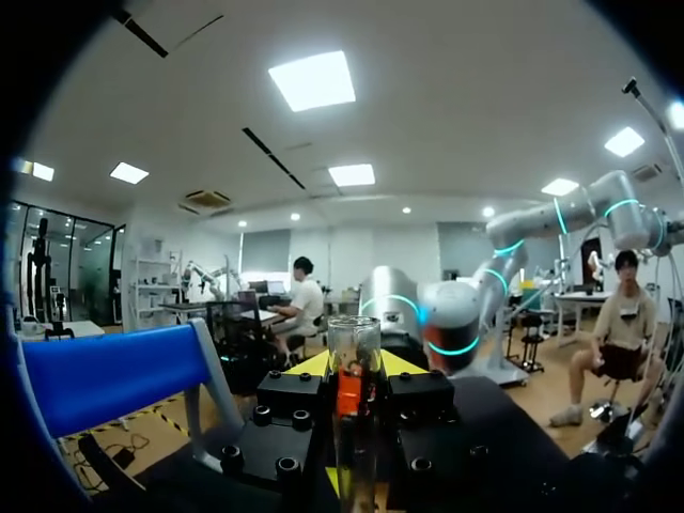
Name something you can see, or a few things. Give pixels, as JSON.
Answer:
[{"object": "tube", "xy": [355, 405]}]

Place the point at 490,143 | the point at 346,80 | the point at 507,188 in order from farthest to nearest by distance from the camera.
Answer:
the point at 507,188 > the point at 490,143 > the point at 346,80

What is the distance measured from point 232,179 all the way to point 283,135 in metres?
1.339

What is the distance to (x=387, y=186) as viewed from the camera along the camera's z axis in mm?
3544

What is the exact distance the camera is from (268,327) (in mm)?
2422

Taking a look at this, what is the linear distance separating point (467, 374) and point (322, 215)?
401.6 centimetres

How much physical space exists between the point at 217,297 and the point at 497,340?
319.3cm

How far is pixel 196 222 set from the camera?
429.9 cm

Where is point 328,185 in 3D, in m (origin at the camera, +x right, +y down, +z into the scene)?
(-0.397, -1.320, 3.472)

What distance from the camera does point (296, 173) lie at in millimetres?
2995

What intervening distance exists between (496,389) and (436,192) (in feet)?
12.127

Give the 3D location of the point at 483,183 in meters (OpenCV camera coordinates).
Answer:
(2.164, -1.401, 3.146)

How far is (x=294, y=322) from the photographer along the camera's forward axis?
2.431m

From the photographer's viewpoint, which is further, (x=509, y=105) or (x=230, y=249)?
(x=230, y=249)

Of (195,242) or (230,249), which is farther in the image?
(230,249)

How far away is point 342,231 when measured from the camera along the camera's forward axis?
17.943 feet

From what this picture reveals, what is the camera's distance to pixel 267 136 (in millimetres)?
2021

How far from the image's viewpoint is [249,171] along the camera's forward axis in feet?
8.967
